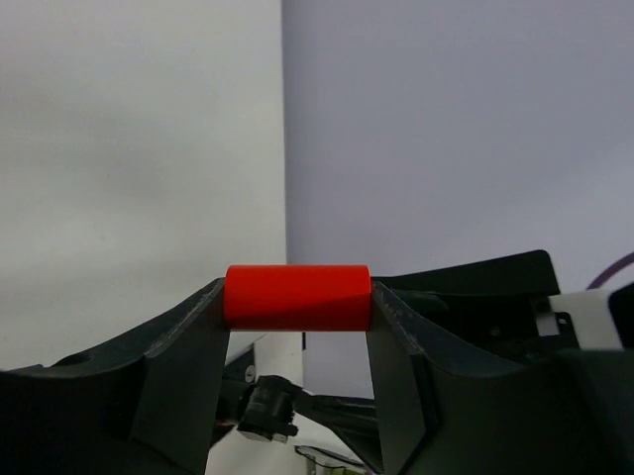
Q1. Work out whether the spot at pixel (412,436) or the spot at pixel (150,205) is the more distant one.
A1. The spot at pixel (150,205).

Q2. The spot at pixel (581,308) — depth in cm?
A2. 17.5 centimeters.

Q3. Estimate how far from the lens the spot at pixel (445,188) is. [cm]
A3. 69.5 centimeters.

Q4. the spot at pixel (94,75) or the spot at pixel (499,167) nearer to camera
A4. The spot at pixel (94,75).

Q5. What's the camera's distance to the spot at pixel (471,238) in cm?
A5. 68.8 centimeters.

Q6. The spot at pixel (94,75) and the spot at pixel (581,308): distance in cm?
A6. 45.1 centimeters.

